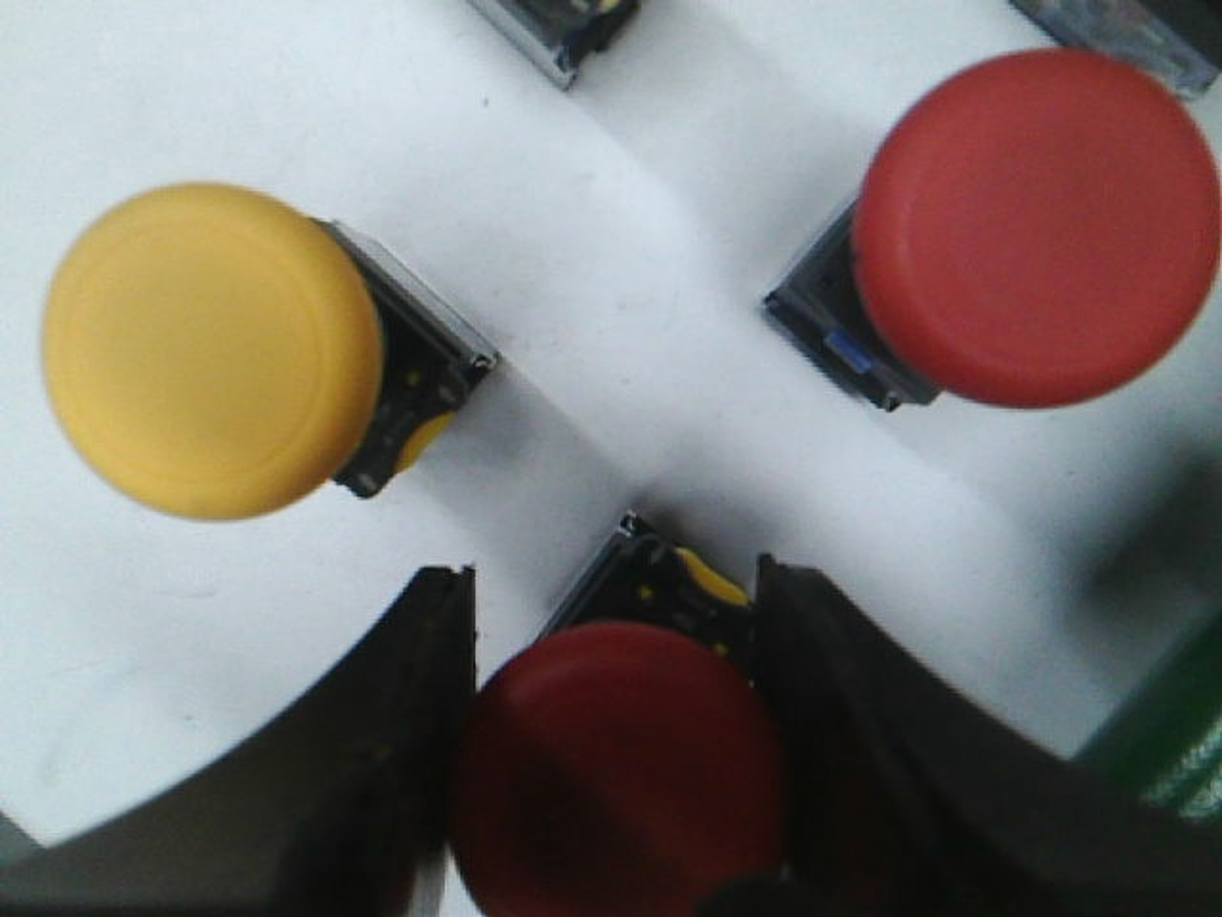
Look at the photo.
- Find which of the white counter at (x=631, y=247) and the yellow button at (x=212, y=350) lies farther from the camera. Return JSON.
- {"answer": "white counter"}
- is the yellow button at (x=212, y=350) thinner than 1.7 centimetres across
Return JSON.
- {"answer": false}
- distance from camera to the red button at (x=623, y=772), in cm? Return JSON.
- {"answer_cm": 10.0}
